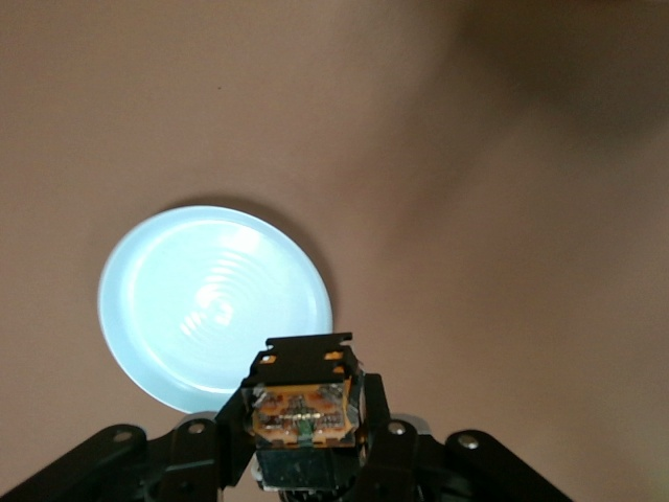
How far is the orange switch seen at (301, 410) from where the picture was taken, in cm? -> Roughly 11.6cm from the viewpoint.
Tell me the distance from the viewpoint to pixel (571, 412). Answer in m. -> The camera is 0.371m from pixel (571, 412).
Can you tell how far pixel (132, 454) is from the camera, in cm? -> 10.3cm from the camera.
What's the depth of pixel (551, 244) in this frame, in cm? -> 32.6cm.
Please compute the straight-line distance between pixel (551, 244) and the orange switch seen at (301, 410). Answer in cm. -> Best guess: 28.4cm.
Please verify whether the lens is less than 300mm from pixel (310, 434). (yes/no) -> Yes.
